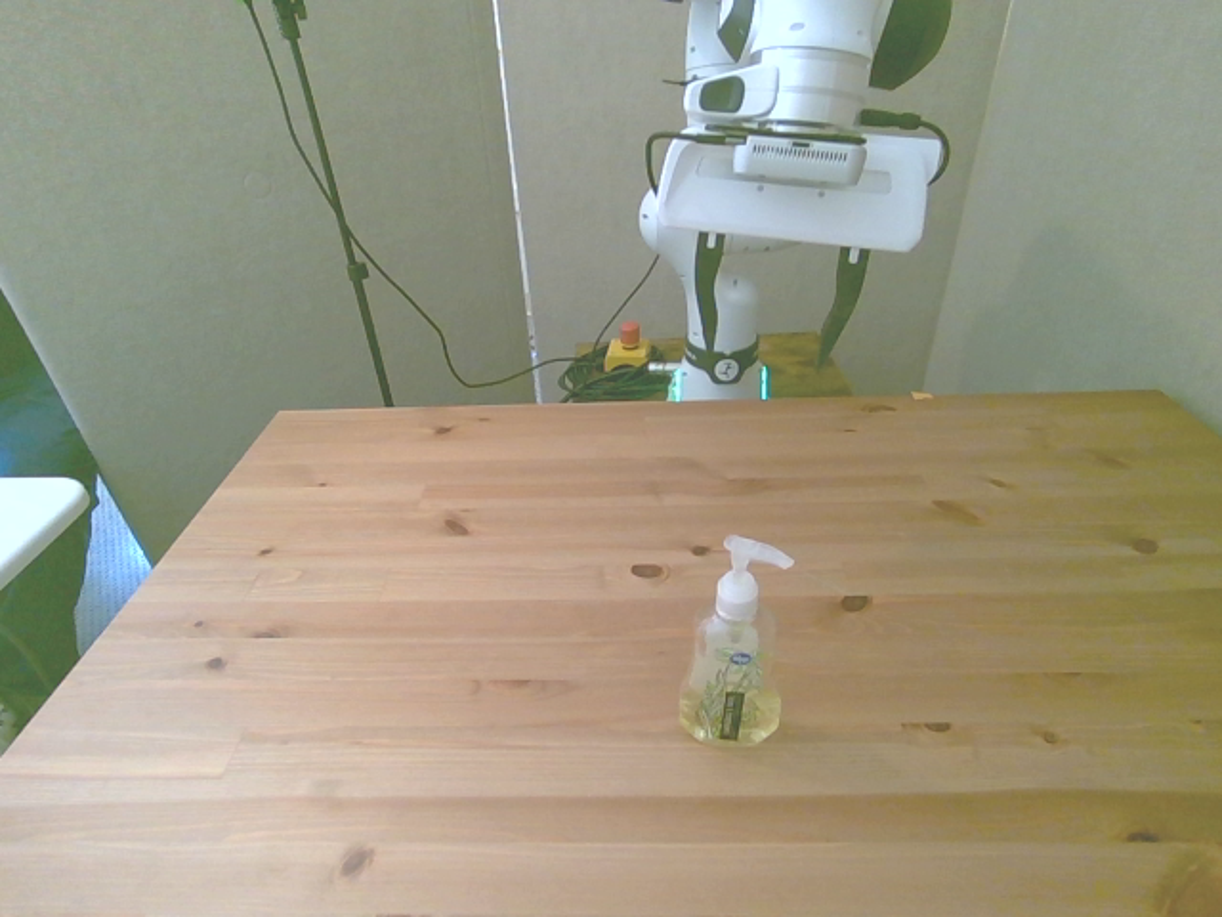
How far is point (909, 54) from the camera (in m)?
0.586
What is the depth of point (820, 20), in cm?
49.9
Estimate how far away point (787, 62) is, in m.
0.509
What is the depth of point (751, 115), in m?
0.529
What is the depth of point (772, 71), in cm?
51.6
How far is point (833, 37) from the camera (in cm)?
50.0
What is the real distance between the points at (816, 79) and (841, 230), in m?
0.105
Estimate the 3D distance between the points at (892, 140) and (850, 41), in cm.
7.4
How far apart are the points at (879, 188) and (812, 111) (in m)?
0.078
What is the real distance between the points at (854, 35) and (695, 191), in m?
0.144
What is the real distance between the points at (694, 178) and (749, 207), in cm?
4.7
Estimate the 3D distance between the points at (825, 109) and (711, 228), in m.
0.112
